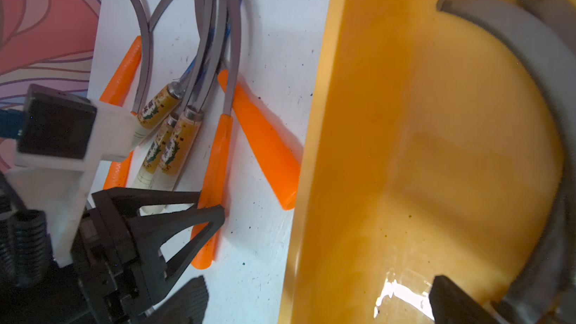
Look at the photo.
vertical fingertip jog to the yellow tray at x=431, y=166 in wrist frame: up by 0.8in
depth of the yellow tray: 5.5in
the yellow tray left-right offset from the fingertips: right by 2.5in
